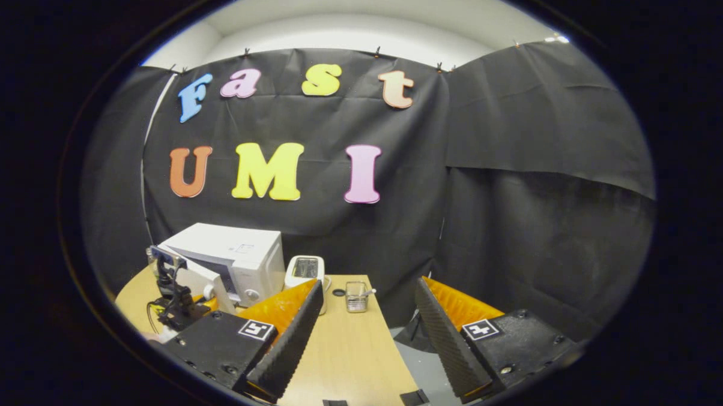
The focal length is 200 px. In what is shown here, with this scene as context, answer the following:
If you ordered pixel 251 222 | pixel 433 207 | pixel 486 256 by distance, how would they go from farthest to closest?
pixel 433 207, pixel 251 222, pixel 486 256

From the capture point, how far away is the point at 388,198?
0.965 metres

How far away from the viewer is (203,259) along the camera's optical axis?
417mm

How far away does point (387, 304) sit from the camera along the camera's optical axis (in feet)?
3.561

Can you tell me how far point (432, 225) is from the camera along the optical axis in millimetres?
1014

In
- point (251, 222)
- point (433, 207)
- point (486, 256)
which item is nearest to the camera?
point (486, 256)

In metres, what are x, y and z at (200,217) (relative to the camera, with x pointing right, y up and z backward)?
(-0.793, -0.077, -0.695)

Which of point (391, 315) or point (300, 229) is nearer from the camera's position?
point (300, 229)

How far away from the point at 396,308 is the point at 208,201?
134.7cm

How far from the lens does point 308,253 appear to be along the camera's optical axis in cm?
92.9

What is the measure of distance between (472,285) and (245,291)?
35.41 inches

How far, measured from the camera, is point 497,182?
627 millimetres

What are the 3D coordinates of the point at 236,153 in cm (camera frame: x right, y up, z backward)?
(-60.6, 27.7, -75.9)

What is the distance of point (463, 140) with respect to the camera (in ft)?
2.717

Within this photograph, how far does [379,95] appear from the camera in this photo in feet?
2.903

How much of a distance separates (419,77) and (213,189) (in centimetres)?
134.1

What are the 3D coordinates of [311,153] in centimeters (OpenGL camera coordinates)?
(-24.2, 27.0, -87.8)

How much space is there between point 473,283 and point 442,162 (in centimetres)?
71.8

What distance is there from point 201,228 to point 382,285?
1013 millimetres

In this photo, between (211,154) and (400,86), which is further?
(400,86)

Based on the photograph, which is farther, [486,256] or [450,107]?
[450,107]

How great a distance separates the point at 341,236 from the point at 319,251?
14.7 cm

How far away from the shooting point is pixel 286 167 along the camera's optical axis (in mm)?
865
